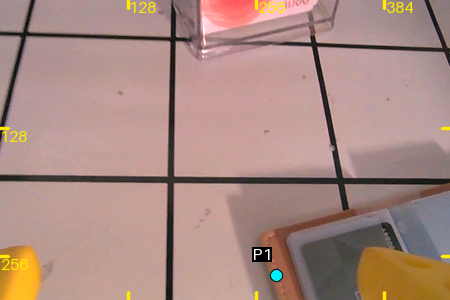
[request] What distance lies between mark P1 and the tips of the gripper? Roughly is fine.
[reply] around 86 mm
